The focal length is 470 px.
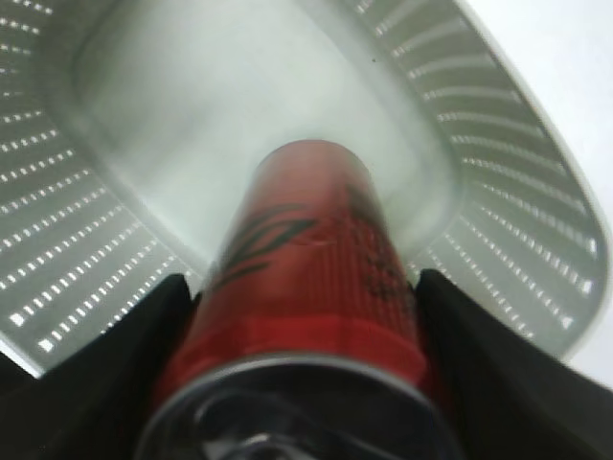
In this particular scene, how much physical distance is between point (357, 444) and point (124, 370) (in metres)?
0.040

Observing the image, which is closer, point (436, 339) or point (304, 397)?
point (304, 397)

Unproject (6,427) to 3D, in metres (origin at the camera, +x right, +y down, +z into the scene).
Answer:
(-0.039, 0.028, 0.061)

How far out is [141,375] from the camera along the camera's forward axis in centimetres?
8.5

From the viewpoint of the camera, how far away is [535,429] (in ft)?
0.209

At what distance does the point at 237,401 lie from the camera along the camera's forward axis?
64 millimetres

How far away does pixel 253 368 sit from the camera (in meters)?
0.063

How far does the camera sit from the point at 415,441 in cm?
6.6

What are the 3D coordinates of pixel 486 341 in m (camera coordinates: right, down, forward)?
(0.032, 0.023, 0.085)

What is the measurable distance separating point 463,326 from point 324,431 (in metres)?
0.040

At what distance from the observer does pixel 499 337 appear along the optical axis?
0.087 meters

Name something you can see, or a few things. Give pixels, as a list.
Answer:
- basket floor [517, 220]
- can [306, 260]

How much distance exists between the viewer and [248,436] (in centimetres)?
6.4

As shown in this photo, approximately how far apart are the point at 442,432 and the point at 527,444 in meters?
0.012

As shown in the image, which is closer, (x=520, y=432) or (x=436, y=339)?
(x=520, y=432)

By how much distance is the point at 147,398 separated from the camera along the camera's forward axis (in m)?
0.088

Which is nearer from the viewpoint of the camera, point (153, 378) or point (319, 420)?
point (319, 420)
